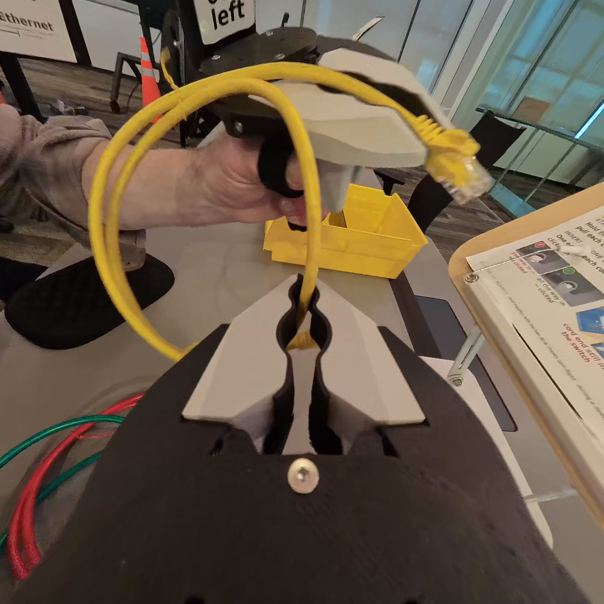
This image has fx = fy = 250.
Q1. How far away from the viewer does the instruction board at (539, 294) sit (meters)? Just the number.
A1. 0.229

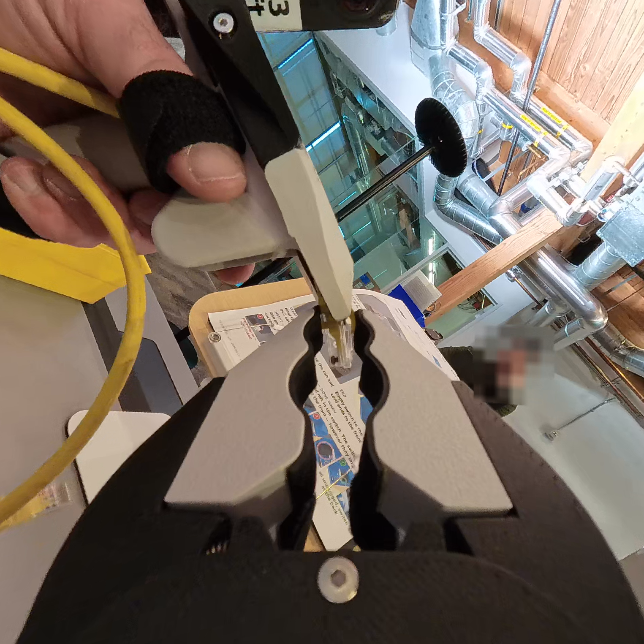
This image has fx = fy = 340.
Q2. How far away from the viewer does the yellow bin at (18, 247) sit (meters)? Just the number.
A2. 0.402

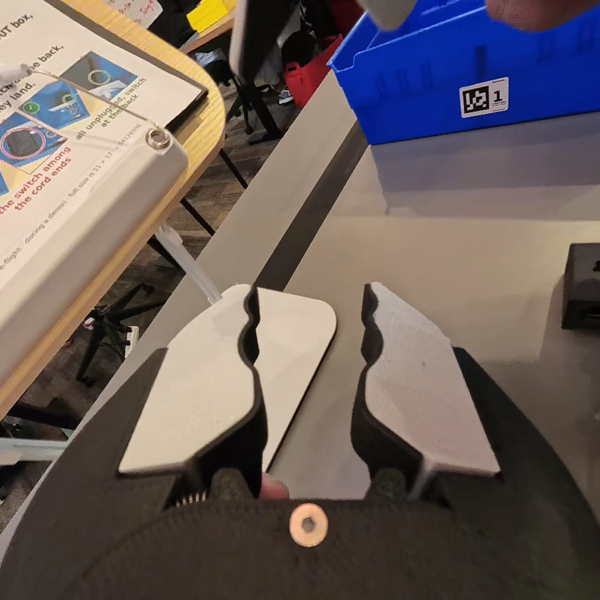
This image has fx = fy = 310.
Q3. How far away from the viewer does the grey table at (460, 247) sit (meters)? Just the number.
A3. 0.250

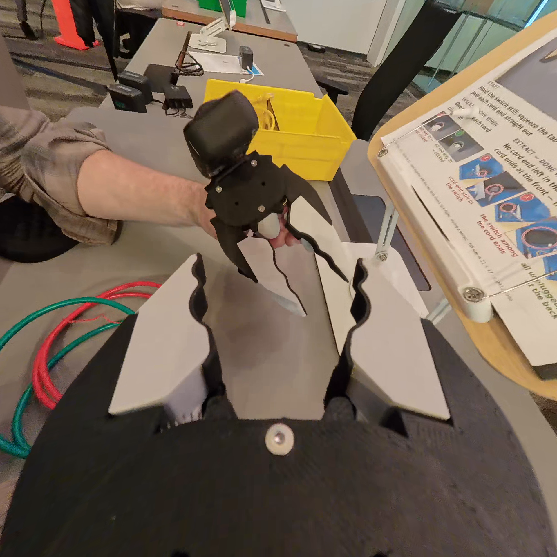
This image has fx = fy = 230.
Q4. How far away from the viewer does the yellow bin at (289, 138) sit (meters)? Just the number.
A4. 0.434

